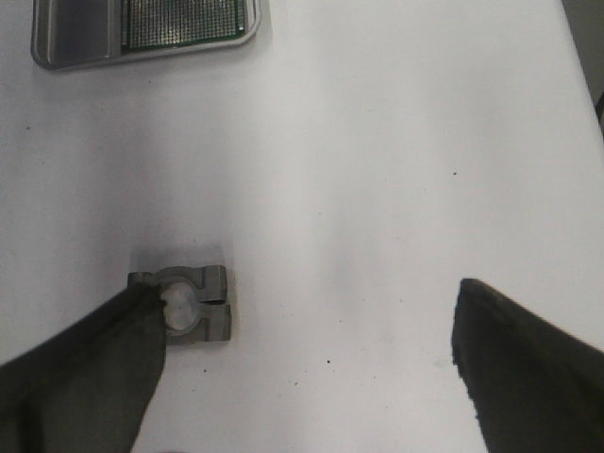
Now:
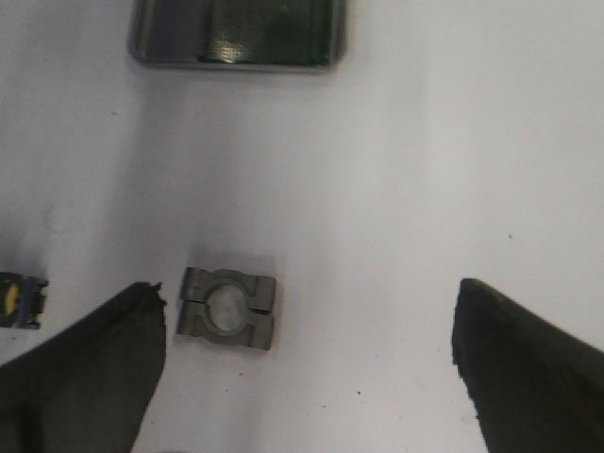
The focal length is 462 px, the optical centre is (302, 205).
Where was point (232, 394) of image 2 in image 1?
[200, 393]
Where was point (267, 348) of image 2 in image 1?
[227, 338]
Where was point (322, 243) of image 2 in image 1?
[266, 220]
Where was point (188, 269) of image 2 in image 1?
[129, 275]
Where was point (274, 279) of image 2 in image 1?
[222, 267]
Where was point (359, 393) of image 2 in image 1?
[328, 362]
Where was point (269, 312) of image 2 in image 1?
[223, 301]
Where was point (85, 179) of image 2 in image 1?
[7, 203]
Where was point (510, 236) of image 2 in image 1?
[453, 176]
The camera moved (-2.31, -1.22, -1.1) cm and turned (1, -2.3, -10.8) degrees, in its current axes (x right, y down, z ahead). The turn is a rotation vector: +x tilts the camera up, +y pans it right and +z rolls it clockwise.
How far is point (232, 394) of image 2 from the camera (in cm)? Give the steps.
Same point in image 1: (200, 393)
Lens distortion: small
Corrected for the turn = (200, 393) rotated by (-1, 2.3, 10.8) degrees = (185, 380)
Disparity in x = 185 - 232 = -47 px
Pixels from centre = 185 - 302 = -117 px
Depth = (focal length * move right - pixels from centre * move ahead) / disparity = (462 * (-2.31) - (-117) * (-1.1)) / (-47) = (-1067.22 - 128.7) / (-47) = -1195.92 / (-47) = 25.4 cm
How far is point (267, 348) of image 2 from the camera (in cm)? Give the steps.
Same point in image 1: (227, 338)
Lens distortion: small
Corrected for the turn = (227, 338) rotated by (-1, 2.3, 10.8) degrees = (221, 331)
Disparity in x = 221 - 267 = -46 px
Pixels from centre = 221 - 302 = -81 px
Depth = (focal length * move right - pixels from centre * move ahead) / disparity = (462 * (-2.31) - (-81) * (-1.1)) / (-46) = (-1067.22 - 89.1) / (-46) = -1156.32 / (-46) = 25.1 cm
